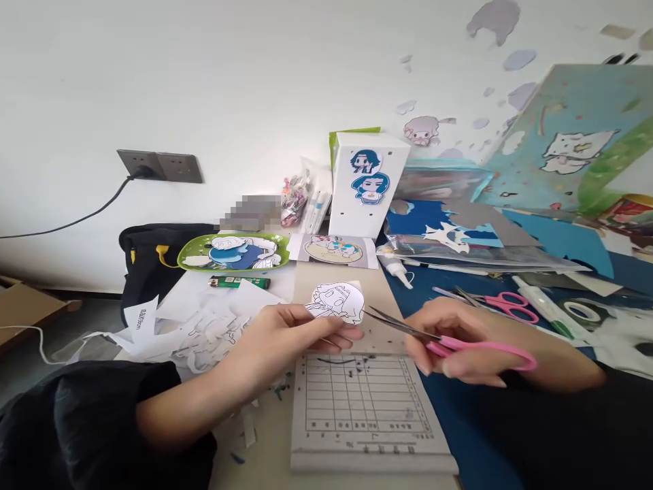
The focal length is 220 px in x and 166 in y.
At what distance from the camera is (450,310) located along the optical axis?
183 mm

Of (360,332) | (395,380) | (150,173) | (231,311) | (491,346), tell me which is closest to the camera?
(491,346)

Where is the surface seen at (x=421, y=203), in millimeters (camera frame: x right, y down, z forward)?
(178, -105, 422)

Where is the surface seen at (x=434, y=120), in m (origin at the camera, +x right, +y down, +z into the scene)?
(0.207, -0.322, 0.433)

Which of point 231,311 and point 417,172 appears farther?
point 417,172

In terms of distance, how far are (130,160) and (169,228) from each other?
0.726 feet

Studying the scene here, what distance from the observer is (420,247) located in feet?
1.132

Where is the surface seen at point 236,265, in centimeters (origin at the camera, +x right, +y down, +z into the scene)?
(-13.9, 4.3, 32.3)

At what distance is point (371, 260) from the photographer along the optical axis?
13.97 inches

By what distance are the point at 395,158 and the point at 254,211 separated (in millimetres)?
324

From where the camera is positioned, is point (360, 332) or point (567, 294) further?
point (567, 294)

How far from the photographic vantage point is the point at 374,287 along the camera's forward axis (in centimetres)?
30.8

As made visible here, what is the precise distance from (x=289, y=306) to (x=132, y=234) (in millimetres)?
615

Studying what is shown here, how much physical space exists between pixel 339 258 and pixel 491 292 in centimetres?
23.7

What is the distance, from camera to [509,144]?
1.536 feet

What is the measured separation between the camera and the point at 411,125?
43.9 centimetres

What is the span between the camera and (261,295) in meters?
0.289

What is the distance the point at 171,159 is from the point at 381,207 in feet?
1.624

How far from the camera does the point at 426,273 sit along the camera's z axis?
1.229 feet

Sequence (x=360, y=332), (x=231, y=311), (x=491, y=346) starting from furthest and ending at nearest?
(x=231, y=311) → (x=360, y=332) → (x=491, y=346)

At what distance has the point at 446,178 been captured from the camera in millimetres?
453

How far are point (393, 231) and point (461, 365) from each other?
9.77 inches
